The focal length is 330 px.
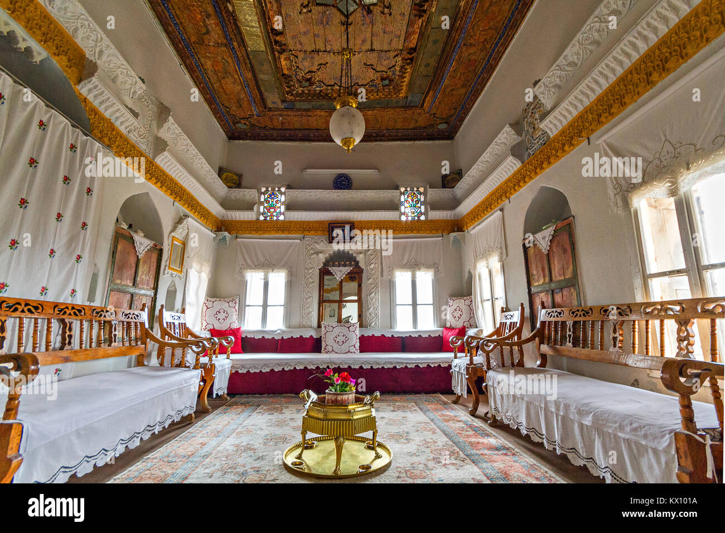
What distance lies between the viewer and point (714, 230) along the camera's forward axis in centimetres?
243

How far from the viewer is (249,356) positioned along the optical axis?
5.70m

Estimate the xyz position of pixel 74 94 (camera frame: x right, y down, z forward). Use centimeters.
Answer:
(-304, -181, 344)

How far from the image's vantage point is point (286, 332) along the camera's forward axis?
264 inches

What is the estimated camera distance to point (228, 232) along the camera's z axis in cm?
745

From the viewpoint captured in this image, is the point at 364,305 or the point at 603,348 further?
the point at 364,305

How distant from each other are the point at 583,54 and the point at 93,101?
542 cm

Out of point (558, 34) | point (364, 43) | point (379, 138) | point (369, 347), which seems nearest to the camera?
point (558, 34)

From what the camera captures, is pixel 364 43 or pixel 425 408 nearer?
pixel 425 408

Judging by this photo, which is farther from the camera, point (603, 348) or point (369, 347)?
point (369, 347)

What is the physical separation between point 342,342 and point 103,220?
4148 millimetres

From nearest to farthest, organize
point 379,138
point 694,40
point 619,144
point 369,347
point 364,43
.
point 694,40 < point 619,144 < point 364,43 < point 369,347 < point 379,138

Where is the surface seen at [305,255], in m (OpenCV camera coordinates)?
(-1.29, -0.24, 7.35)

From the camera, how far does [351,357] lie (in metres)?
5.80

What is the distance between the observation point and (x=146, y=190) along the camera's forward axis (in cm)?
471

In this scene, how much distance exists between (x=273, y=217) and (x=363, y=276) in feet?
8.17

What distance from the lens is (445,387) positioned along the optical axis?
567 centimetres

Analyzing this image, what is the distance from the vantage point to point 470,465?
2.65 meters

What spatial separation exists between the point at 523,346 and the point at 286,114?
651 centimetres

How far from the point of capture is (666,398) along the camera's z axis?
2.29 m

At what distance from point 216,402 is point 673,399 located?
5.25m

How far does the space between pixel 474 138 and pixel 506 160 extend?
1.91 metres

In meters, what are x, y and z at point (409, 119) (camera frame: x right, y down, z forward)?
(1.05, -3.34, 7.39)
